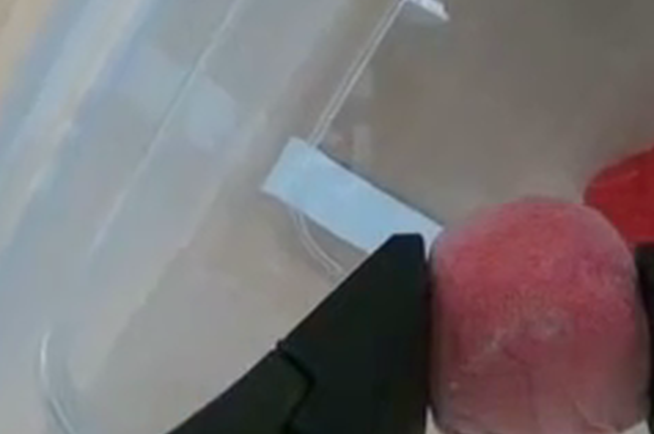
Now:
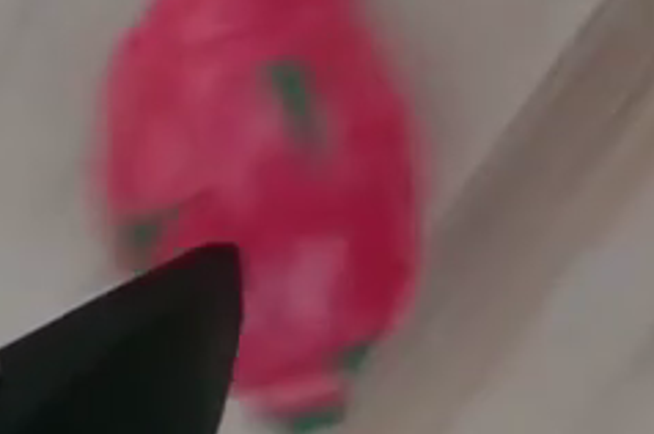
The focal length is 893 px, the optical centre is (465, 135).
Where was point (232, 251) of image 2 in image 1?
on the gripper
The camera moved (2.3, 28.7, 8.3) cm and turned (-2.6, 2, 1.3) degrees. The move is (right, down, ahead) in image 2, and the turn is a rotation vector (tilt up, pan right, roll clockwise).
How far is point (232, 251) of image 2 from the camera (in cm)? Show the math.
Match in image 1: it moves with the camera, so can't triangulate
Estimated depth: about 10.7 cm
